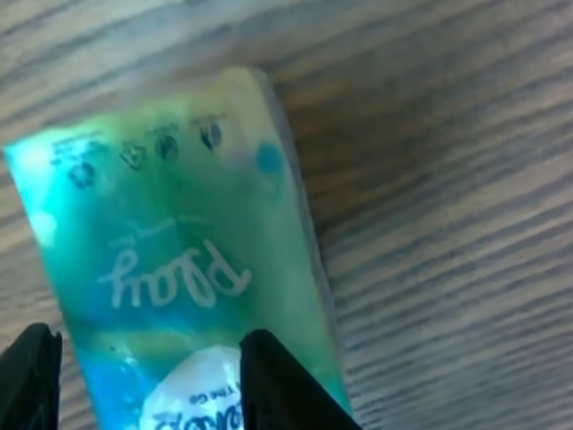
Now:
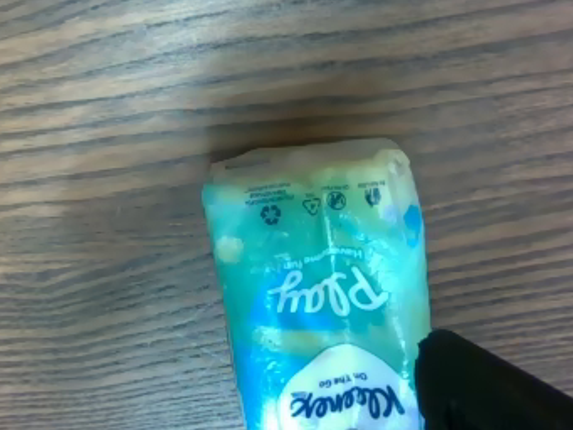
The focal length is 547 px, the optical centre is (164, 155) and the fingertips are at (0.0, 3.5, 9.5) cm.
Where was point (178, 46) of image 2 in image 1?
[37, 52]
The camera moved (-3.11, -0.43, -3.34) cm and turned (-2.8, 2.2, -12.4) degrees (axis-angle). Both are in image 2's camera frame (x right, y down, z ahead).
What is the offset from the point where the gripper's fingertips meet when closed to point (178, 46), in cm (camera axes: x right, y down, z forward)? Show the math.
Match in image 1: (37, 52)
Lens distortion: small
Without the rotation = (37, 52) rotated by (2.8, -2.2, 12.4) degrees = (42, -5)
Shift in x = 42 - 178 = -136 px
Pixels from centre = 42 - 164 = -122 px
Depth = (focal length * move right - pixels from centre * move ahead) / shift = (547 * (-3.11) - (-122) * (-3.34)) / (-136) = (-1701.17 - 407.48) / (-136) = -2108.65 / (-136) = 15.5 cm
Right of the camera = (x - centre x) * depth / focal length = (178 - 164) * 15.5 / 547 = 0.4 cm
Down from the camera = (y - centre y) * depth / focal length = (46 - 155) * 15.5 / 547 = -3.1 cm
From the fingertips = (right, down, depth) - fingertips = (0.4, -3.1, 15.5) - (0.0, 3.5, 9.5) = (0.4, -6.6, 6.0) cm
Between the fingers? no
